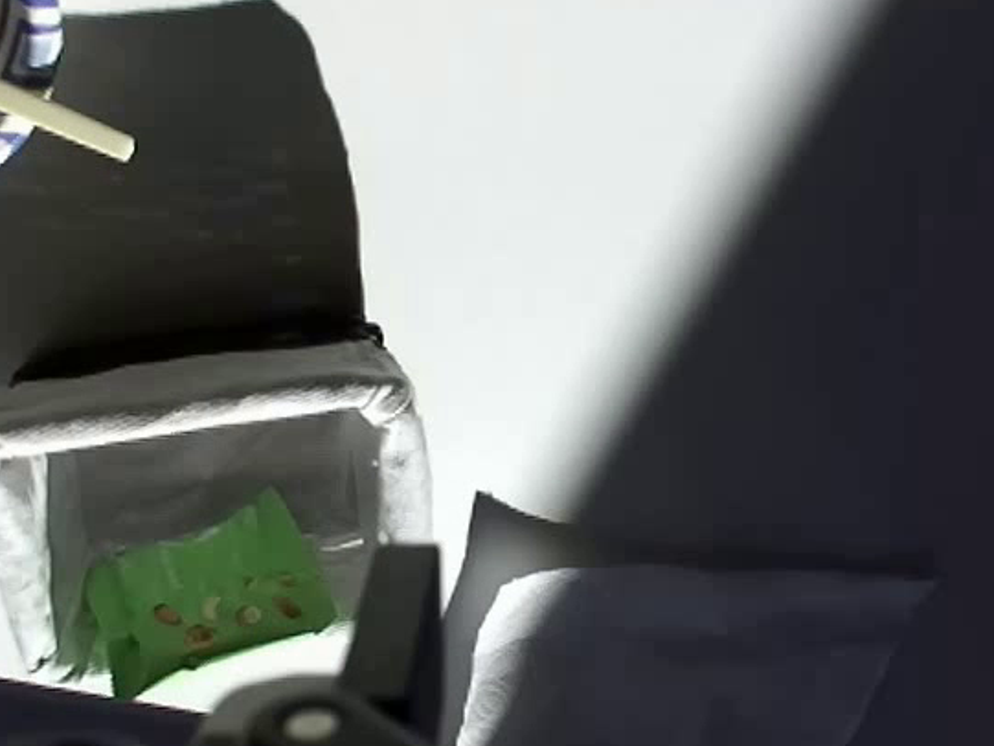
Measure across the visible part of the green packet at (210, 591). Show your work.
True span ≈ 10.3 cm
Opposite edges: (95, 638), (313, 551)
Apparent span = sqrt((313 - 95)^2 + (638 - 551)^2) = 235 px
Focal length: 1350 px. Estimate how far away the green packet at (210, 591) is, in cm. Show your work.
Distance from the camera = focal length * true span / apparent span = 1350 * 10.3 / 235 = 59.2 cm
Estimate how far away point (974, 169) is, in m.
0.647
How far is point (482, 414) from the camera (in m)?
0.678
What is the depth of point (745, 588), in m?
0.782
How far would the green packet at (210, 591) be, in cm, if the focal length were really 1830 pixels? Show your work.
Distance from the camera = focal length * true span / apparent span = 1830 * 10.3 / 235 = 80.2 cm
